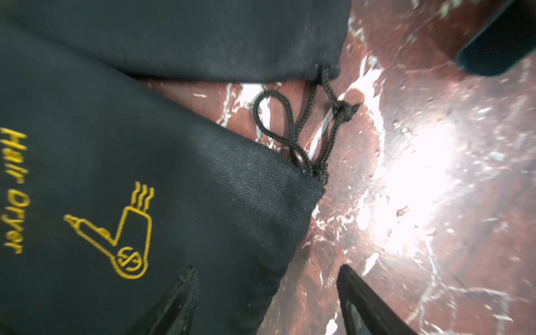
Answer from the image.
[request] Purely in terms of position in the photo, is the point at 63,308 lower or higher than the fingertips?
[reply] lower
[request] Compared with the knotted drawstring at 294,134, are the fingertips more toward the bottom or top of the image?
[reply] bottom
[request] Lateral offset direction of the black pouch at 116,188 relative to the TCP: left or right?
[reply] left
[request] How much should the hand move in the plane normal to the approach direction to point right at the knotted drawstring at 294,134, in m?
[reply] 0.016 meters to the right, 0.054 meters up
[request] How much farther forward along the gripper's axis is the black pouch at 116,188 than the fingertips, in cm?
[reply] roughly 4.5 centimeters
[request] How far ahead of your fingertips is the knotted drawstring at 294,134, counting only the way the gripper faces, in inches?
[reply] roughly 1.8 inches
